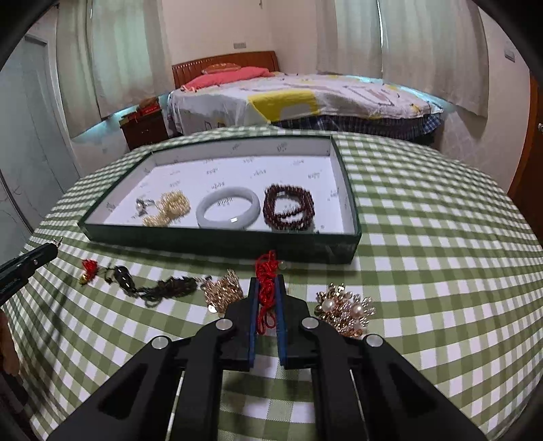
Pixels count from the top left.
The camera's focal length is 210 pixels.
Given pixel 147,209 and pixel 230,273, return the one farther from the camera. Pixel 147,209 is farther.
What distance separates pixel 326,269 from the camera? About 15.9 cm from the camera.
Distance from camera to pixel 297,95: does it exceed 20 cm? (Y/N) Y
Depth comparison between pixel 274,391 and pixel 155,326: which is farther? Pixel 155,326, I'd say.
